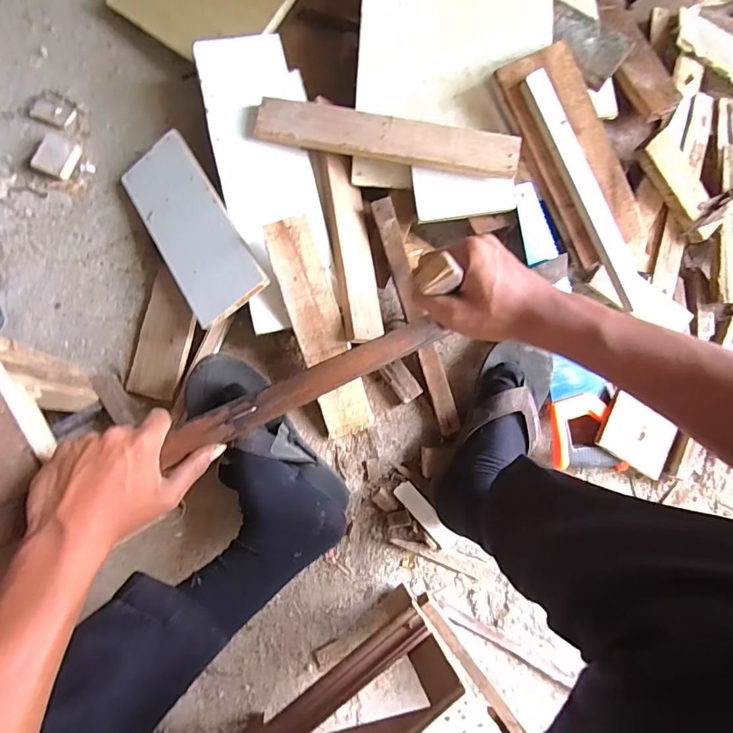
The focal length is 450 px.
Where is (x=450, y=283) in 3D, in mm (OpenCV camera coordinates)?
(63, -62, 341)

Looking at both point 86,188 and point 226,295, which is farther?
point 86,188

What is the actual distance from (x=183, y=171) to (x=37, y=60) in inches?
12.05

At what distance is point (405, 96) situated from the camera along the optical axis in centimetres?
61.9

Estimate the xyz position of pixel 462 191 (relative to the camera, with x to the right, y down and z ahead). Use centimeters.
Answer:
(13.3, -24.1, 62.6)

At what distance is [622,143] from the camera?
27.43 inches

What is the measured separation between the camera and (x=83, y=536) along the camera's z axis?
32.8cm

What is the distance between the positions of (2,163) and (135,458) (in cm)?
54.0

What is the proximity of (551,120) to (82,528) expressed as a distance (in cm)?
68.5

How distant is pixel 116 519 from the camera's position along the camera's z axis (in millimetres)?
345

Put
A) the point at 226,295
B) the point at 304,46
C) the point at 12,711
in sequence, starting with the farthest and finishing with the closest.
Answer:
1. the point at 304,46
2. the point at 226,295
3. the point at 12,711

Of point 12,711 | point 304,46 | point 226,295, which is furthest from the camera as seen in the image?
point 304,46

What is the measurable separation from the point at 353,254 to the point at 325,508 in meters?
0.327

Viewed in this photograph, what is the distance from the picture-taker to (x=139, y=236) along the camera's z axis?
2.056ft

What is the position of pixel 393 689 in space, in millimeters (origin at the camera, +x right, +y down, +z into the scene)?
(37, 449, 630)

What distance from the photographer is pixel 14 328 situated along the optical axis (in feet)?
1.970

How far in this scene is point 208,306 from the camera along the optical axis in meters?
0.578

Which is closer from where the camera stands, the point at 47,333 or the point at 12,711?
the point at 12,711

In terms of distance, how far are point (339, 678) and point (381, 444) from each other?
0.283 m

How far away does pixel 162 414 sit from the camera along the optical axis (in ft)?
1.347

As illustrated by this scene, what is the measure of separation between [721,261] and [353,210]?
22.72 inches

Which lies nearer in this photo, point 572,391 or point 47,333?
point 47,333

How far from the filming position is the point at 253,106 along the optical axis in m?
0.604
